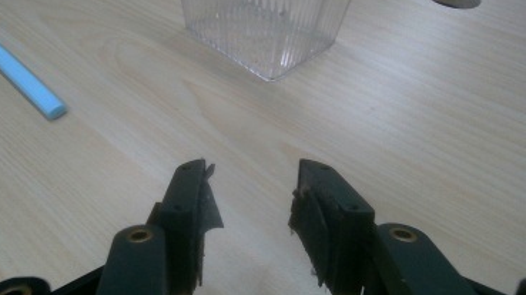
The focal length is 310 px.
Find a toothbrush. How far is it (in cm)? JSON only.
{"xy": [42, 97], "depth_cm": 20.3}
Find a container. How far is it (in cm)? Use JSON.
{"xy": [268, 29], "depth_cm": 18.8}
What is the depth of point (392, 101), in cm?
20.3
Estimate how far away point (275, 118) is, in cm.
19.7
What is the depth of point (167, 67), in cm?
22.7
